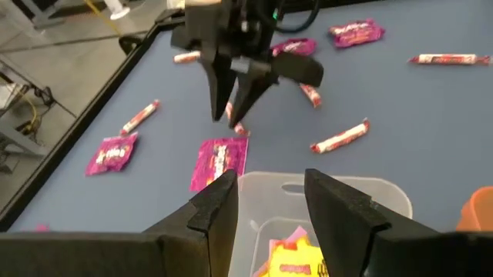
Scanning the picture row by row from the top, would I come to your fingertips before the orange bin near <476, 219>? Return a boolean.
True

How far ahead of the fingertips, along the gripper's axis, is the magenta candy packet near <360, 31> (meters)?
0.369

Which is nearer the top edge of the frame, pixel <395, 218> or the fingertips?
The fingertips

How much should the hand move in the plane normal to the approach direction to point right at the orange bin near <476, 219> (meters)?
0.146 to the right, 0.054 down

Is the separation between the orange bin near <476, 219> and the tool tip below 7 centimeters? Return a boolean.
False

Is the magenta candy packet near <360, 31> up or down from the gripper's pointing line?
up

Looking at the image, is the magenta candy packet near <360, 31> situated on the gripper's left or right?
right

